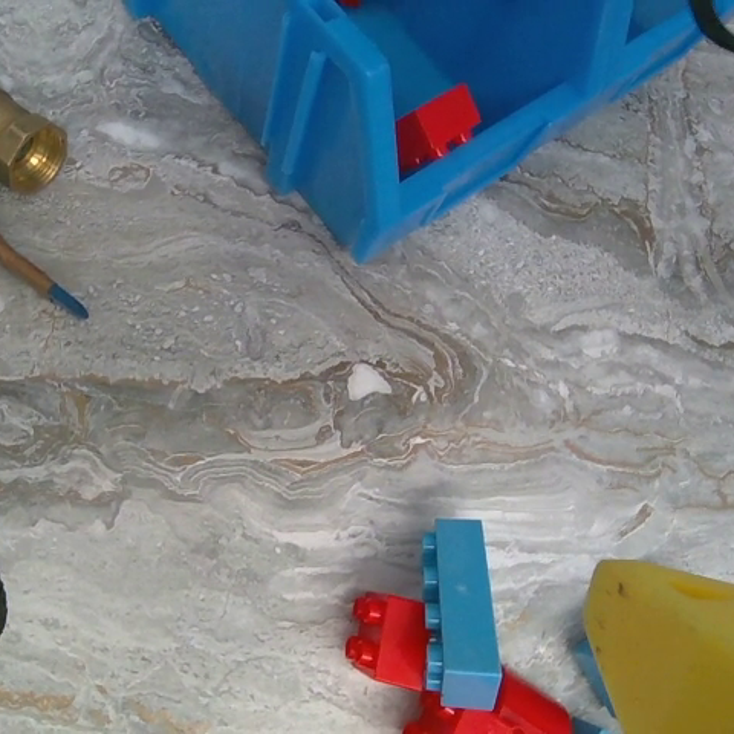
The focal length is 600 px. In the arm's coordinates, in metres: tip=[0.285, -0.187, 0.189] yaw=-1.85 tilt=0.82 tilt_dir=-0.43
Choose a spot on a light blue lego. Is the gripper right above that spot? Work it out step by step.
Light blue lego: at (464, 650)
Spot straight below the gripper: (221, 592)
Offset right in the image ≈ 0.083 m
Offset up in the image ≈ -0.020 m
Image right, in the arm's axes = (cos(yaw), sin(yaw)) = (cos(-1.85), sin(-1.85)) = (-0.276, -0.961)
Image up, in the arm's axes = (-sin(yaw), cos(yaw)) = (0.961, -0.276)
Move = offset right × image right + offset up × image up = 0.083 × (-0.276, -0.961) + (-0.020) × (0.961, -0.276) = (-0.042, -0.074) m
New position = tip + move = (0.285, -0.187) + (-0.042, -0.074) = (0.243, -0.261) m
Length of the move = √((-0.042)² + (-0.074)²) = 0.085 m
Lined up (within 0.02 m)? 0.085 ≥ 0.02, so no
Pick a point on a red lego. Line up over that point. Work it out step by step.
Red lego: at (389, 646)
Spot straight below the gripper: (221, 592)
Offset right in the image ≈ 0.063 m
Offset up in the image ≈ -0.019 m
Image right, in the arm's axes = (cos(yaw), sin(yaw)) = (cos(-1.85), sin(-1.85)) = (-0.276, -0.961)
Image up, in the arm's axes = (-sin(yaw), cos(yaw)) = (0.961, -0.276)
Move = offset right × image right + offset up × image up = 0.063 × (-0.276, -0.961) + (-0.019) × (0.961, -0.276) = (-0.036, -0.055) m
New position = tip + move = (0.285, -0.187) + (-0.036, -0.055) = (0.249, -0.242) m
Length of the move = √((-0.036)² + (-0.055)²) = 0.066 m
Lined up already (within 0.02 m)? 0.066 ≥ 0.02, so no
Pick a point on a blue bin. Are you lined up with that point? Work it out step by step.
Blue bin: at (318, 77)
Spot straight below the gripper: (221, 592)
Offset right in the image ≈ 0.024 m
Offset up in the image ≈ 0.185 m
Image right, in the arm's axes = (cos(yaw), sin(yaw)) = (cos(-1.85), sin(-1.85)) = (-0.276, -0.961)
Image up, in the arm's axes = (-sin(yaw), cos(yaw)) = (0.961, -0.276)
Move = offset right × image right + offset up × image up = 0.024 × (-0.276, -0.961) + 0.185 × (0.961, -0.276) = (0.171, -0.074) m
New position = tip + move = (0.285, -0.187) + (0.171, -0.074) = (0.456, -0.261) m
Length of the move = √(0.171² + (-0.074)²) = 0.186 m
Lined up (within 0.02 m)? 0.186 ≥ 0.02, so no
